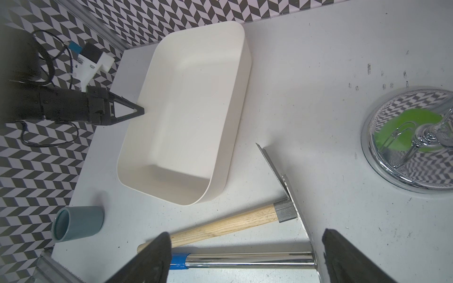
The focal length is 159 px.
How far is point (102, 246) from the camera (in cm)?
40.2
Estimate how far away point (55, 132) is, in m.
0.514
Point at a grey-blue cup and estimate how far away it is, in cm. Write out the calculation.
Position in the image: (78, 223)
Edge pixels: (75, 206), (80, 238)
Apparent size = sqrt((80 - 75)^2 + (238 - 206)^2) = 32 px
True size ≈ 7.7 cm
Distance = focal length * true size / apparent size = 159 * 7.7 / 32 = 38.3 cm
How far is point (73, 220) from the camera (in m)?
0.379
